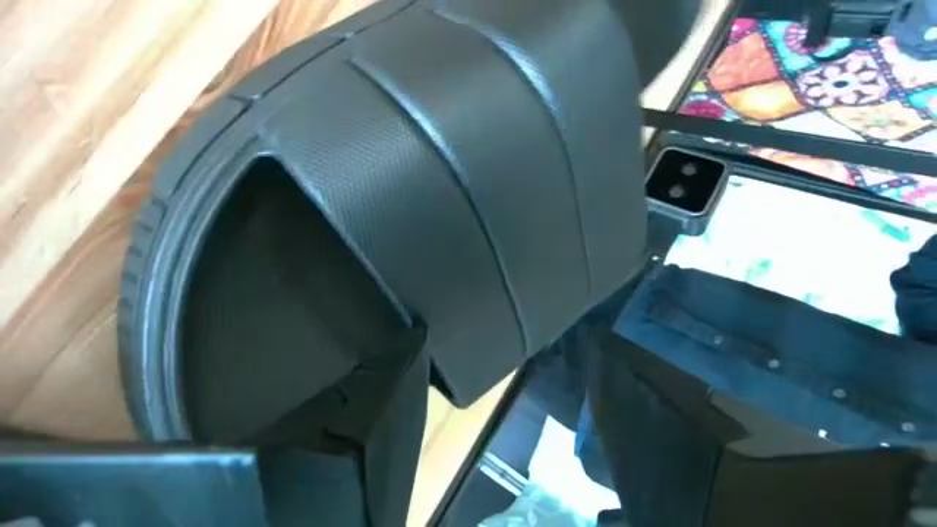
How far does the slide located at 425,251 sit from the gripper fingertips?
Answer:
31 millimetres in a straight line.
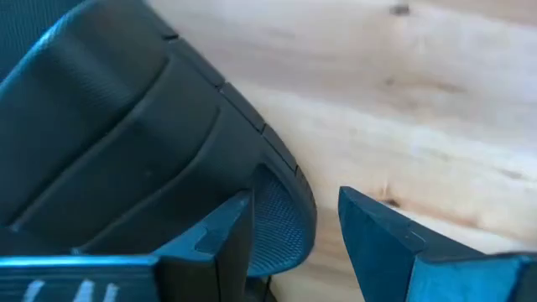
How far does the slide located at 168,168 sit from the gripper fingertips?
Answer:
55 millimetres in a straight line.
